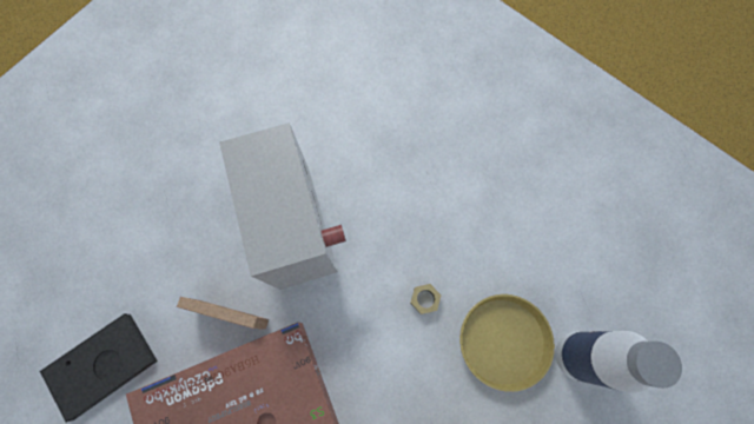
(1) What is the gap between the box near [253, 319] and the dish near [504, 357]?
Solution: 18 centimeters
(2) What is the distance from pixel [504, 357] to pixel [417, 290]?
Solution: 10 centimeters
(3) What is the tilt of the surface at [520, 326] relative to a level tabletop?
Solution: 0 degrees
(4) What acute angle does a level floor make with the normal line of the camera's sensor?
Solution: 75 degrees
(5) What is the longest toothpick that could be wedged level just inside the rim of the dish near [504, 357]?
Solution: 8 centimeters
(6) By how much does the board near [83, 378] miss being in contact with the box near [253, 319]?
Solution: 5 centimeters
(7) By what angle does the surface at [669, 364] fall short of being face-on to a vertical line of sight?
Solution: 0 degrees
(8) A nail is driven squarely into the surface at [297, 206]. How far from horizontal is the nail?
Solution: 90 degrees
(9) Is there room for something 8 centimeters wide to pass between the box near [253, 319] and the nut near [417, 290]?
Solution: Yes
